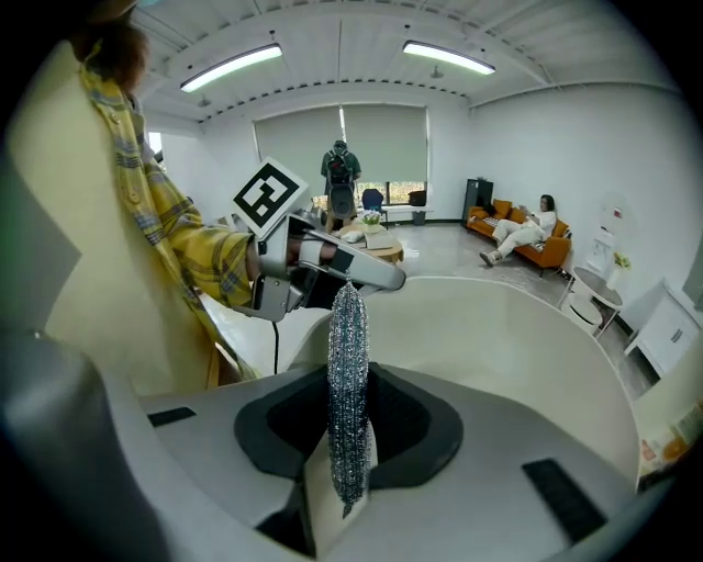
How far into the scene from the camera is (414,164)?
9.106ft

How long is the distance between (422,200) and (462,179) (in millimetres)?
973

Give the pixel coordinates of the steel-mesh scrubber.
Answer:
(348, 351)

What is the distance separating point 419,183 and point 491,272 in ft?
7.826

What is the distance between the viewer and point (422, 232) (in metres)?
2.933

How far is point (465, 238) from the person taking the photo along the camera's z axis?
8.189 feet

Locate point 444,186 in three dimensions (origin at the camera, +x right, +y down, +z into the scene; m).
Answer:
(1.864, -1.919, 2.880)

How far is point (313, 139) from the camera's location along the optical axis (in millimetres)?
2459

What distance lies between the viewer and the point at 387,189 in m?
3.091

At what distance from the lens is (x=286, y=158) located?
102.12 inches

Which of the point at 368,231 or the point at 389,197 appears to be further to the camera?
the point at 389,197

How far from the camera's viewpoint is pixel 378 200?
288.3cm

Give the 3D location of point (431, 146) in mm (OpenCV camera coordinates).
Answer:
(1488, -2546, 2488)

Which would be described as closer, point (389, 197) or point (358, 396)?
point (358, 396)

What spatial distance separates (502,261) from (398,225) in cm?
216.9

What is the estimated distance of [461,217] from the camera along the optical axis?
3.095m

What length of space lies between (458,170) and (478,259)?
213.6cm

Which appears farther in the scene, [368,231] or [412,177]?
[412,177]
